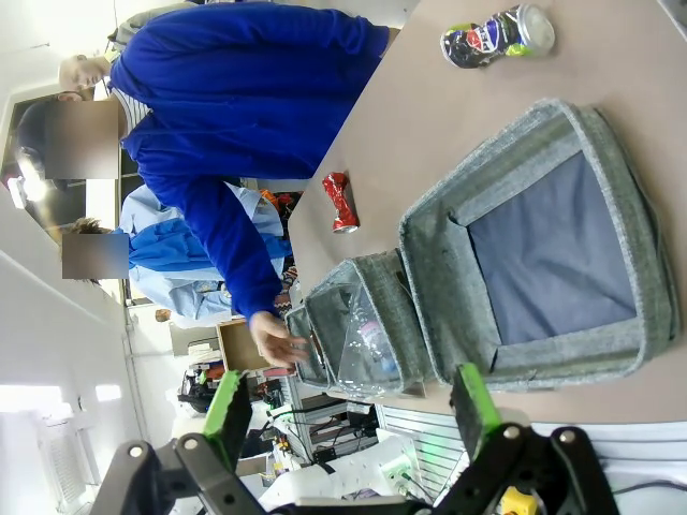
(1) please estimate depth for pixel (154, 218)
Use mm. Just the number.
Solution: 1250
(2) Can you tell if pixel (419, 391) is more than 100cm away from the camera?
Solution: No
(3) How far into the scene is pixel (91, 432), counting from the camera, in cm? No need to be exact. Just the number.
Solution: 283
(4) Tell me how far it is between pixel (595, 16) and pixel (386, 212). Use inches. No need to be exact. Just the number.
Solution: 19
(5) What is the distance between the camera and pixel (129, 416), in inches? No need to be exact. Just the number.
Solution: 162
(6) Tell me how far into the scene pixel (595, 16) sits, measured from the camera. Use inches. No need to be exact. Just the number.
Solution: 10
